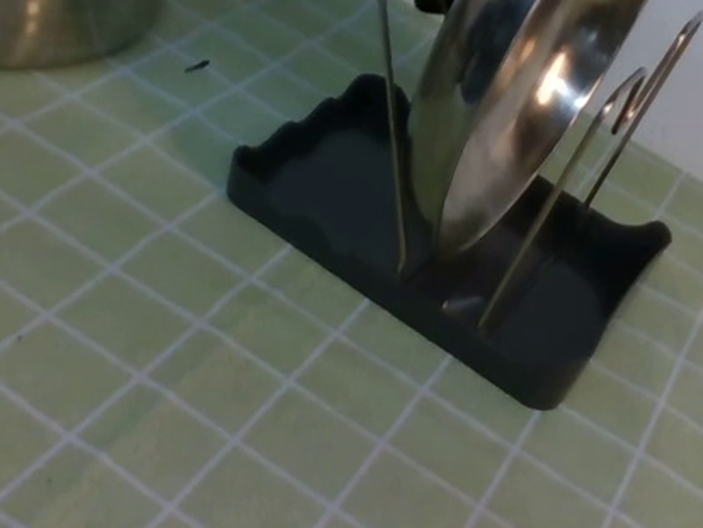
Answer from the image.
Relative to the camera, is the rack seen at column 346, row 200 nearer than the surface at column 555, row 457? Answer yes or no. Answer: No
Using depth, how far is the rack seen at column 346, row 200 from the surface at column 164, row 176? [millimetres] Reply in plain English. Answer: That's roughly 91 mm.
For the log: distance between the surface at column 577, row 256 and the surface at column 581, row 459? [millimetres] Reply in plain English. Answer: I get 136 mm.
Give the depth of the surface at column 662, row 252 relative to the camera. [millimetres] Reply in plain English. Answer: Around 573 mm.
